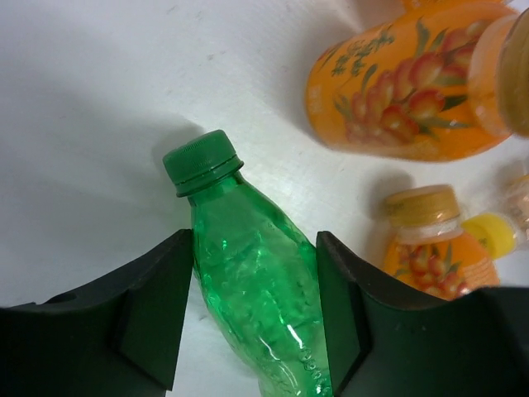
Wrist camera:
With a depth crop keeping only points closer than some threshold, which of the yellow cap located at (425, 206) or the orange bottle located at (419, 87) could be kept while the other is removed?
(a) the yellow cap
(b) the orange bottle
b
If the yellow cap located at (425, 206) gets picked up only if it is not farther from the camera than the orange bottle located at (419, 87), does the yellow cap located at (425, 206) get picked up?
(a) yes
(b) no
b
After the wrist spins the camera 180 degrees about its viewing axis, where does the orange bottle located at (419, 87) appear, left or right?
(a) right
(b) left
b
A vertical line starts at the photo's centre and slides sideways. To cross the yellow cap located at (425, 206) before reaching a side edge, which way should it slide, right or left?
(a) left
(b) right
b
